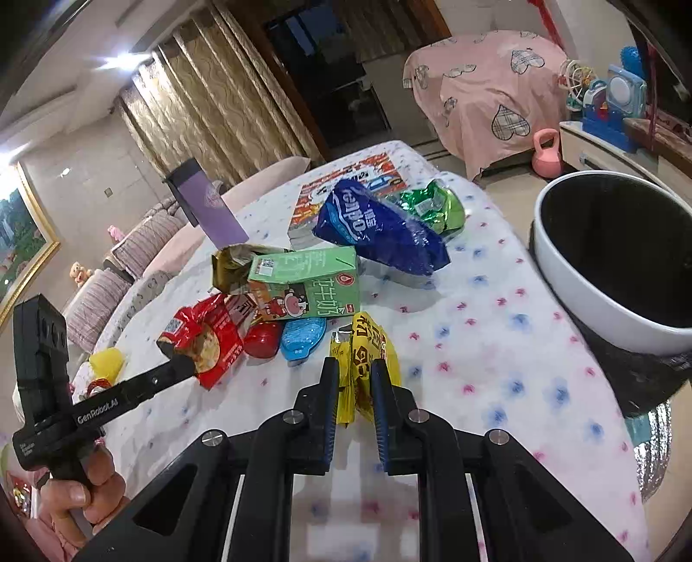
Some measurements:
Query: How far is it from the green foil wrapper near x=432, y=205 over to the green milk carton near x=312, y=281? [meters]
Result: 0.138 m
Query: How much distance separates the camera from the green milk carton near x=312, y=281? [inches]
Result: 7.9 in
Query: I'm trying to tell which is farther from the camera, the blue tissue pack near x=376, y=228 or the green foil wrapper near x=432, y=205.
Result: the green foil wrapper
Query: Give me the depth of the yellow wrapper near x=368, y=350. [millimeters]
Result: 123 mm
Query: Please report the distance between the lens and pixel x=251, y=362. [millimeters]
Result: 230 mm
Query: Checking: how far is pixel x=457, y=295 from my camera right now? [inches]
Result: 7.3 in
